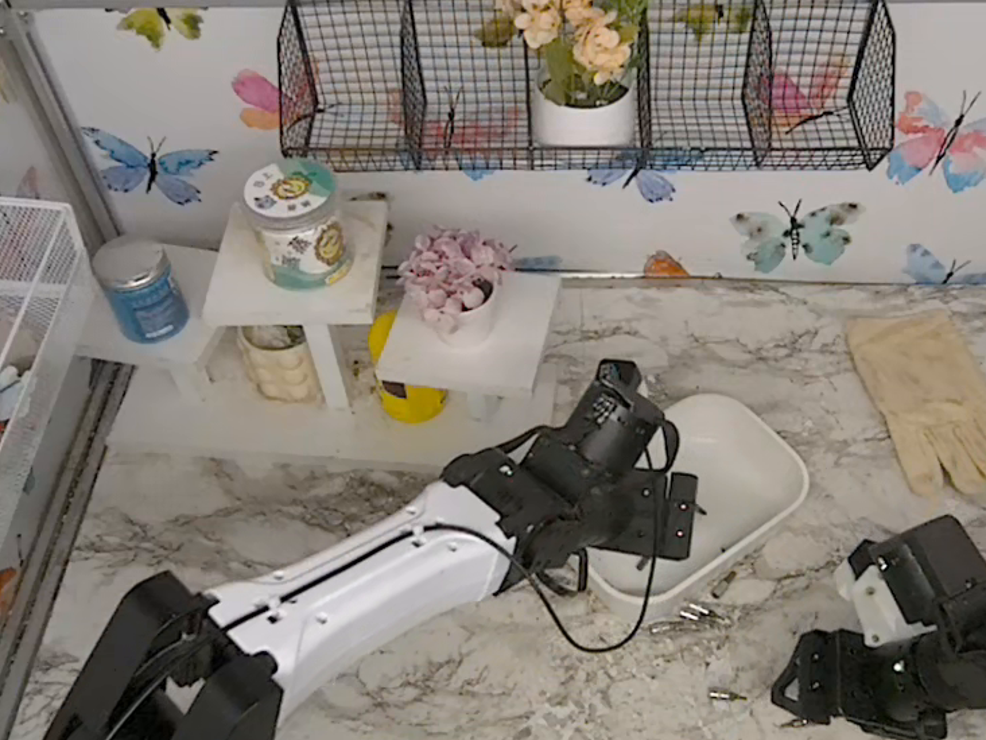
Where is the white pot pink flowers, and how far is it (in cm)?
(454, 275), 88.5 cm
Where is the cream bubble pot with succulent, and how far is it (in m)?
(279, 359), 1.052 m
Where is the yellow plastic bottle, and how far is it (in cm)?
(410, 402), 104.5 cm
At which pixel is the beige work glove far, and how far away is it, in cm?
(938, 414), 110.0 cm
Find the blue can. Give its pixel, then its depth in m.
(147, 299), 0.921 m
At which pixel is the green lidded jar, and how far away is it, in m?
(303, 235), 0.862 m
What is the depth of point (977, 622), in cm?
66.6
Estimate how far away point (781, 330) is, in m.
1.194
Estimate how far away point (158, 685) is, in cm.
51.3
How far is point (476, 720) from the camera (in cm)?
89.7
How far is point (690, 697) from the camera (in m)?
0.910
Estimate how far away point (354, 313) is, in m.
0.897
